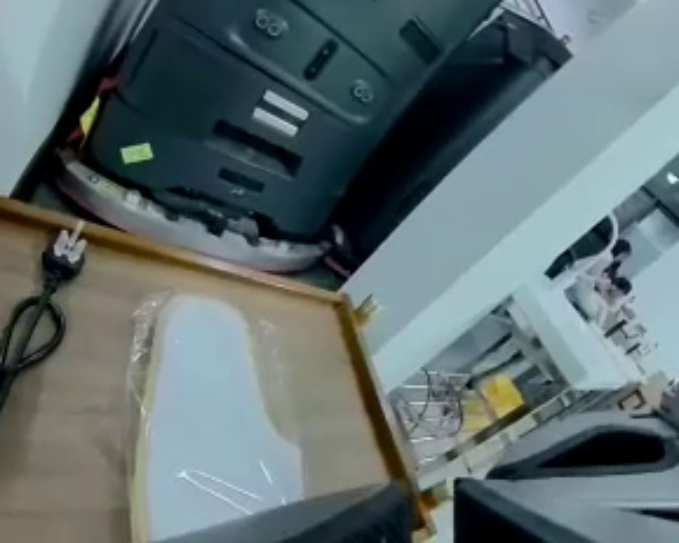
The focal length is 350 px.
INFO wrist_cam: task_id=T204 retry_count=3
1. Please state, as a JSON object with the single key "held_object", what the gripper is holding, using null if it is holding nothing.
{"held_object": null}
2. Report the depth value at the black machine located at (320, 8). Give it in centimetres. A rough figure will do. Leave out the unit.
58
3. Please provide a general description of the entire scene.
The tilted view shows a wooden surface with a raised edge, on which lie a pale, flat item in clear plastic and a black cable with a plug. Beyond it stands a large dark piece of equipment bearing a small yellow-green label, next to a broad white post or panel. On the right, a cluttered indoor area is visible, with people in the background and something yellow on a rack.
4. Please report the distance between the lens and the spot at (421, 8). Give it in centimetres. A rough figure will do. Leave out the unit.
62
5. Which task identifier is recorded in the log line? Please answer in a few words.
T204
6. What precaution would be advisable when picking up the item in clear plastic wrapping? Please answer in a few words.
Grip it gently to avoid tearing the plastic.
